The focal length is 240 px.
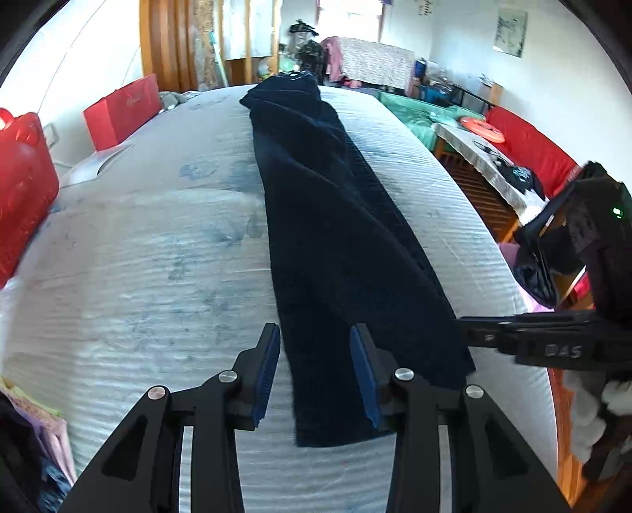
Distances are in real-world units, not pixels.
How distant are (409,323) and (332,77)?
4.880m

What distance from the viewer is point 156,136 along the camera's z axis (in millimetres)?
362

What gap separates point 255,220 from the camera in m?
0.219

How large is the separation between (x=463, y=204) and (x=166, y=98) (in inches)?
34.38

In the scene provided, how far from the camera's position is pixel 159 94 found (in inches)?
19.82

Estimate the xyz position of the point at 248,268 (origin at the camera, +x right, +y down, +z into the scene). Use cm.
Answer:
(-5.0, -0.1, 18.5)

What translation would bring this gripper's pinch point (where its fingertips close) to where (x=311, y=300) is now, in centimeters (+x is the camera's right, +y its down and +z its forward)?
(-0.1, -1.3, 3.4)

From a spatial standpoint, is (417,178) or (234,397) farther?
(417,178)

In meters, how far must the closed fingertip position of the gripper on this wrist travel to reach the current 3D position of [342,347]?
0.028

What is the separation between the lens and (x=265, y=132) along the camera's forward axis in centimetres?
33.2

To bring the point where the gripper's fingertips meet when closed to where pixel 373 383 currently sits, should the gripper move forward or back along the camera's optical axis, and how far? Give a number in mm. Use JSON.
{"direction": "back", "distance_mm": 56}

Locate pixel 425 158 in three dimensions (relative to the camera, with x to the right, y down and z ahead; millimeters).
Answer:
(188, -185, 349)

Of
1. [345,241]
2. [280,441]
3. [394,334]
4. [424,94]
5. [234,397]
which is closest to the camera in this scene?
[234,397]

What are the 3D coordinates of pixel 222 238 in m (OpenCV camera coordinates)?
(-0.079, -0.027, 0.202)

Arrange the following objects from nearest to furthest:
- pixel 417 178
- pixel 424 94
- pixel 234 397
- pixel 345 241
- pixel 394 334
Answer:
1. pixel 234 397
2. pixel 394 334
3. pixel 345 241
4. pixel 417 178
5. pixel 424 94

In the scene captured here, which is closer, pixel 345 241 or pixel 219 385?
pixel 219 385

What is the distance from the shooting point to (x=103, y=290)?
6.17 inches

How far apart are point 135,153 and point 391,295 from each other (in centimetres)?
46.9

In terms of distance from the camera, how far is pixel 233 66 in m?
1.412

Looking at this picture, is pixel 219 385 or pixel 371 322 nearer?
pixel 219 385

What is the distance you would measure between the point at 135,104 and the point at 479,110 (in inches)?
195.41

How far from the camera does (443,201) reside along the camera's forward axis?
0.272 m

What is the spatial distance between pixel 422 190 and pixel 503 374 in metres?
0.235

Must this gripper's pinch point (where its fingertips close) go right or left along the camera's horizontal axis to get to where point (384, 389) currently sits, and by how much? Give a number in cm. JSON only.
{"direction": "right", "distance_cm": 2.3}

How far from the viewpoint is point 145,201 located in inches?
9.15

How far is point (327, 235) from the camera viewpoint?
0.193 m

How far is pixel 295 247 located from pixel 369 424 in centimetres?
13.6
